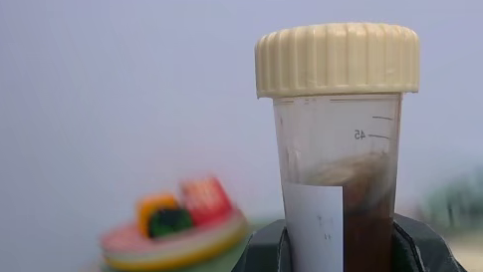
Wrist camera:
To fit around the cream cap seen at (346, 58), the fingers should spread 12 mm.
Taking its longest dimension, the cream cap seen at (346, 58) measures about 31 mm.
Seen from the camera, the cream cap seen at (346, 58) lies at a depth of 69 mm.
